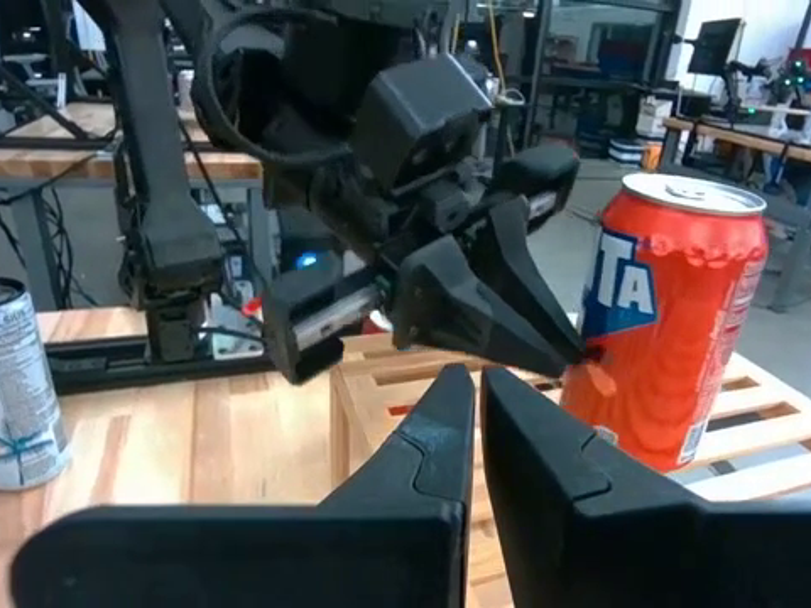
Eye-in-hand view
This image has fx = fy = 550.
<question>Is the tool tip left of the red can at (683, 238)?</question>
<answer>yep</answer>
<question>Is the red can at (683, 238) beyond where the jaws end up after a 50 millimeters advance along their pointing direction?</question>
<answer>yep</answer>
